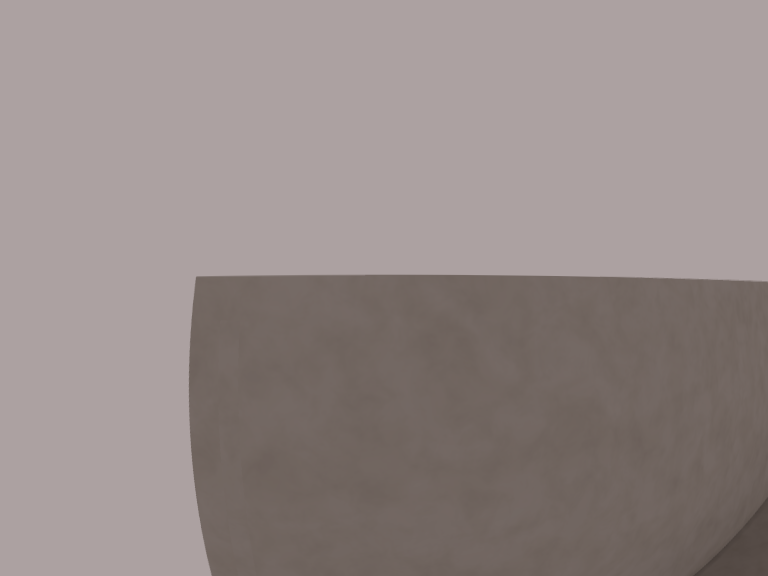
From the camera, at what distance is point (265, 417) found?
1.171m

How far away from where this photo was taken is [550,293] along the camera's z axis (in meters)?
1.392

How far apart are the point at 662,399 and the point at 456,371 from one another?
1377 mm

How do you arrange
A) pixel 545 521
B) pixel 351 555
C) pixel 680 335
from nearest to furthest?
1. pixel 351 555
2. pixel 545 521
3. pixel 680 335

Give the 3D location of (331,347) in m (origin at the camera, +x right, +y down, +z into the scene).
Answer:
(-0.213, 0.241, 1.265)

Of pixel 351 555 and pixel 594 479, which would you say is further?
pixel 594 479

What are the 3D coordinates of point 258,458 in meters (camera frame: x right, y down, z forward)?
(-0.521, 0.708, 1.123)

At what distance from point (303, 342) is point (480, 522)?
3.701 ft

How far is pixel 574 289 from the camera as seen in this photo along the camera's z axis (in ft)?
4.618

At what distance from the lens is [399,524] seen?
3.575 feet

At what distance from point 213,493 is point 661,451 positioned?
7.927 ft

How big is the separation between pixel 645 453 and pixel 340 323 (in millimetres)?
1851

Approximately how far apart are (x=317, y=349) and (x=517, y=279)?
0.948 metres

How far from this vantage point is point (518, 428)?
1.225 metres

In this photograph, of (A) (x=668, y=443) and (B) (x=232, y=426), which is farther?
(A) (x=668, y=443)

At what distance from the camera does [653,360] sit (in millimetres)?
1344

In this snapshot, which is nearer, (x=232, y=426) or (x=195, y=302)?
(x=232, y=426)

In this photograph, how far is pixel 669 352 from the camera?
1.364 m

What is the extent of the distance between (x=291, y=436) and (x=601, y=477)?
1546 millimetres

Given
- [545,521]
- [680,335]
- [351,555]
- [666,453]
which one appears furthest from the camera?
[680,335]

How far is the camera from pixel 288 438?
1157 mm

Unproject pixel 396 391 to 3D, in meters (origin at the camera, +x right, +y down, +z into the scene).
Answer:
(0.050, 0.417, 1.238)

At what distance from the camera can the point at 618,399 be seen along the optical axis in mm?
1279
